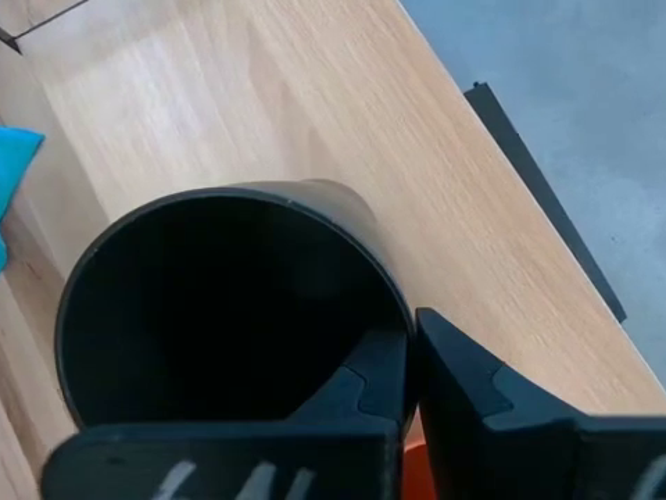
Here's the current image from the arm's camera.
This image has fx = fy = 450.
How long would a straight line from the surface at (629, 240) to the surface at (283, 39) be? 122.8 cm
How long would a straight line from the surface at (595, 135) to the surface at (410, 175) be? 123.3 cm
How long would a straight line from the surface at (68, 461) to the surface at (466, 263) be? 20.5 cm
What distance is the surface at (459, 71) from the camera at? 127.3 cm
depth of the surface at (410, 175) 23.1 cm
